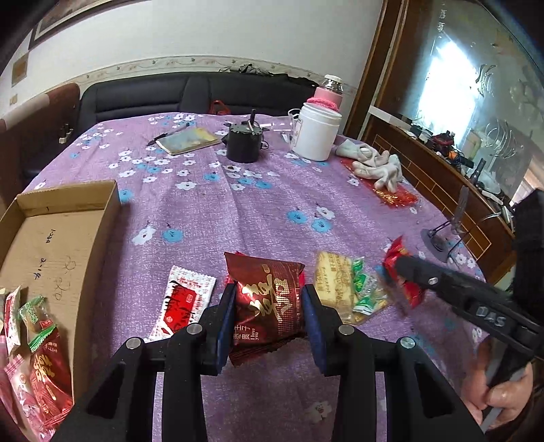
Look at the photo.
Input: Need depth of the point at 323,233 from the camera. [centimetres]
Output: 24.3 centimetres
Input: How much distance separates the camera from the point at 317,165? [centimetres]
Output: 39.1 centimetres
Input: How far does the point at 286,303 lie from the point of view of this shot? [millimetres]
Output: 105 millimetres
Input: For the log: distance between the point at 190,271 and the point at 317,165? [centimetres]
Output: 32.3 centimetres
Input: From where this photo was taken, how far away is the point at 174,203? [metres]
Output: 0.226 metres
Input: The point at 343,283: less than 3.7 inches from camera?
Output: no
